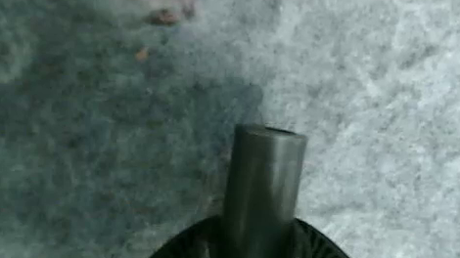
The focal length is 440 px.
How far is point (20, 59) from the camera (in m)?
0.122
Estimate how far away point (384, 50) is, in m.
0.153
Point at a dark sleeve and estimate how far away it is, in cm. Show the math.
Position in the image: (263, 187)
Edge pixels: (225, 194), (296, 205)
Size in the image = sqrt((296 - 225)^2 + (205 - 194)^2) = 72 px
True size: about 1.9 cm
Depth = focal length * true size / size in the image = 440 * 1.9 / 72 = 11.6 cm
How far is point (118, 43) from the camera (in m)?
0.129
